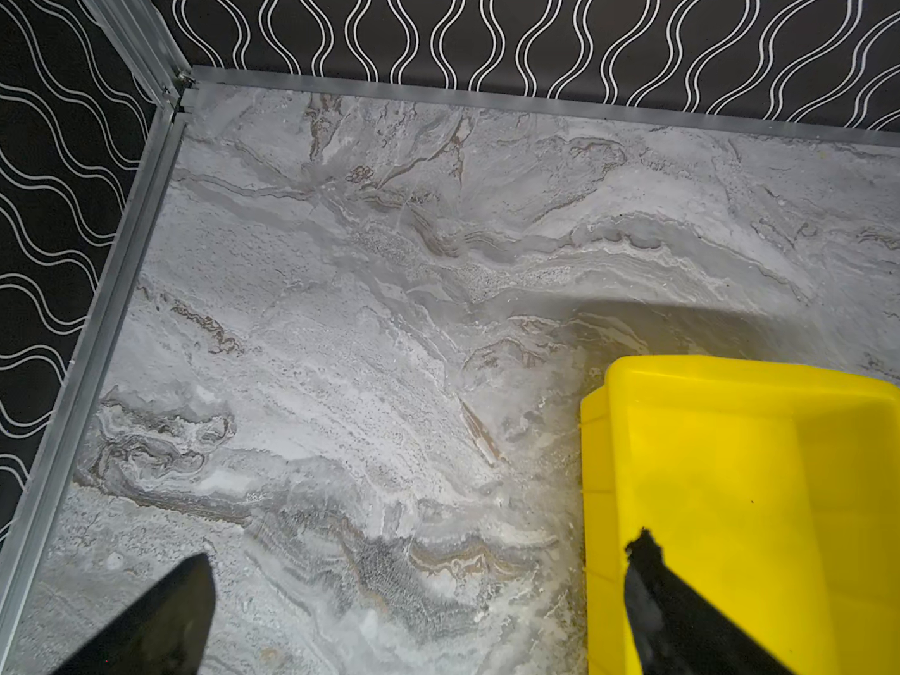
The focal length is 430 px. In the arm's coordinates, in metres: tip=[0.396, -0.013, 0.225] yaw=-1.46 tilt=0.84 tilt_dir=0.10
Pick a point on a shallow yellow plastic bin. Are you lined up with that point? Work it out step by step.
Shallow yellow plastic bin: pixel (763, 461)
Spot straight below the gripper: (422, 542)
Gap right in the image ≈ 0.250 m
Gap up in the image ≈ 0.050 m
Image right, in the arm's axes = (cos(yaw), sin(yaw)) = (cos(-1.46), sin(-1.46)) = (0.111, -0.994)
Image up, in the arm's axes = (-sin(yaw), cos(yaw)) = (0.994, 0.111)
Move = gap right × image right + gap up × image up = 0.250 × (0.111, -0.994) + 0.050 × (0.994, 0.111) = (0.077, -0.243) m
Goal = tip + move = (0.396, -0.013) + (0.077, -0.243) = (0.473, -0.256) m
Distance to move = √(0.077² + (-0.243)²) = 0.255 m
Lined up (within 0.02 m)? 0.255 ≥ 0.02, so no
